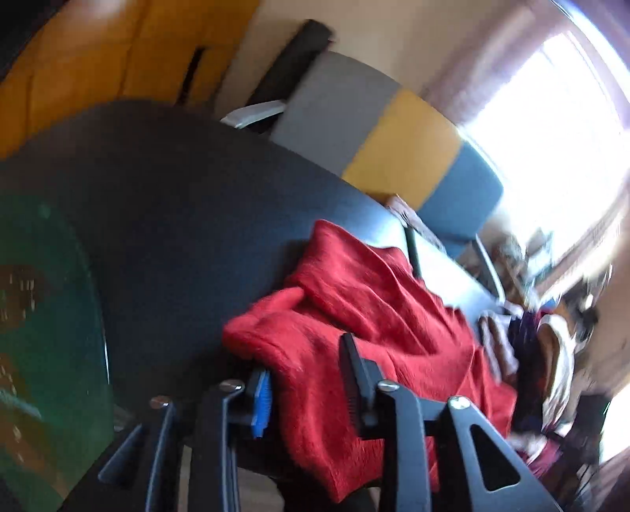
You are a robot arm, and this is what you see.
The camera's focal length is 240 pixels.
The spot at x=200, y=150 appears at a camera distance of 36 centimeters.
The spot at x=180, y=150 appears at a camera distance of 34 centimeters.
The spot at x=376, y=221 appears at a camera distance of 49 centimeters.
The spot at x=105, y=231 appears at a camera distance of 20 centimeters.
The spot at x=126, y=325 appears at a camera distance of 17 centimeters.
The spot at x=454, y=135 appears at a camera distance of 82 centimeters.
